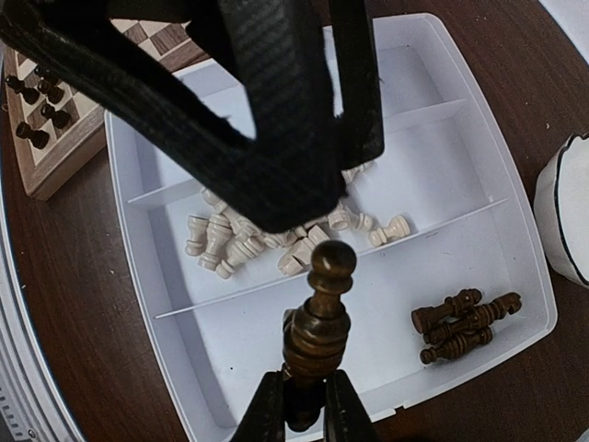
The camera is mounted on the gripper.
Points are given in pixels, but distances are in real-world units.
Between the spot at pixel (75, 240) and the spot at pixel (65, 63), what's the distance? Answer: about 9.5 in
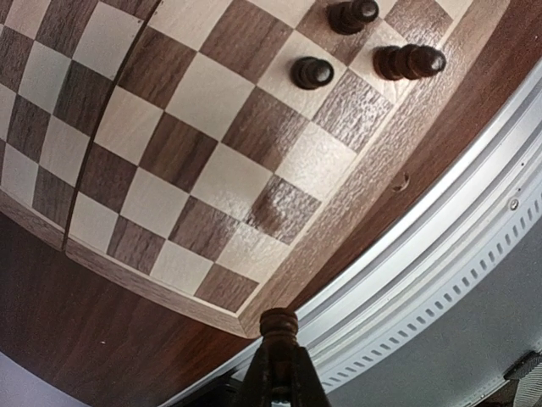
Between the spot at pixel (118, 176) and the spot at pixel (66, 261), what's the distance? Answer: about 4.4 in
